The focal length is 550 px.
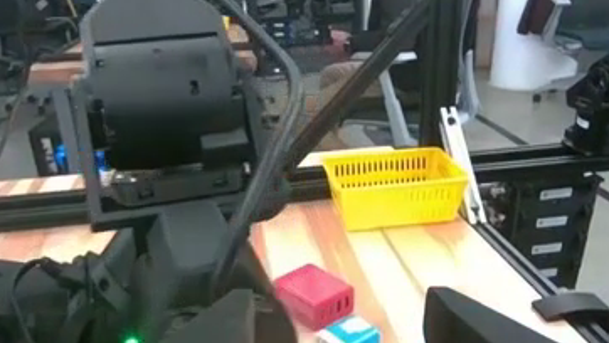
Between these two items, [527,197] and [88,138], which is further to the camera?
[527,197]

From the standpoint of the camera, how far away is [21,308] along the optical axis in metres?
0.23

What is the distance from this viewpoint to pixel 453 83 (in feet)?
2.23

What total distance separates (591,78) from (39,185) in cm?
79.7

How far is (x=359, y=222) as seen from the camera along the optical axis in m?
0.62

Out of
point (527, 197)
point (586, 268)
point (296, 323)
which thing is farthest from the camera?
point (586, 268)

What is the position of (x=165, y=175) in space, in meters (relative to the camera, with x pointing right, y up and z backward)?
(-0.058, -0.002, -0.227)

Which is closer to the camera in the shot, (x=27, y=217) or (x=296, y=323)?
(x=296, y=323)

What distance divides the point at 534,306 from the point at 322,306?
18.5cm

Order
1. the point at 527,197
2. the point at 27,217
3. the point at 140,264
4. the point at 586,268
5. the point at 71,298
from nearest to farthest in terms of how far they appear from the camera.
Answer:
1. the point at 140,264
2. the point at 71,298
3. the point at 27,217
4. the point at 527,197
5. the point at 586,268

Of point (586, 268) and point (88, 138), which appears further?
point (586, 268)

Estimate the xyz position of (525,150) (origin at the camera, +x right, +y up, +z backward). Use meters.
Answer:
(0.319, 0.029, -0.795)

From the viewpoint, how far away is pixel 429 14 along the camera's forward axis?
2.151 feet

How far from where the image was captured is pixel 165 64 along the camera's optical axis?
0.23 m

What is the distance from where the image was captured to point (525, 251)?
30.46 inches

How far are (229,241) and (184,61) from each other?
0.08 metres

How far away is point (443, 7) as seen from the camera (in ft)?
2.14

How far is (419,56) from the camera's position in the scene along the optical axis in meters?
0.68

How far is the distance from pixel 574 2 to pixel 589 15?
0.15 m

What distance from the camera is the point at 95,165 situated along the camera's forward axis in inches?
8.81

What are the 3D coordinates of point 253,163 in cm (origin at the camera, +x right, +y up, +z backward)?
(-2.2, 0.3, -23.7)

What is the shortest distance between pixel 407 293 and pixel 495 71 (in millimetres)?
4639

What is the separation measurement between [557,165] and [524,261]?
258mm
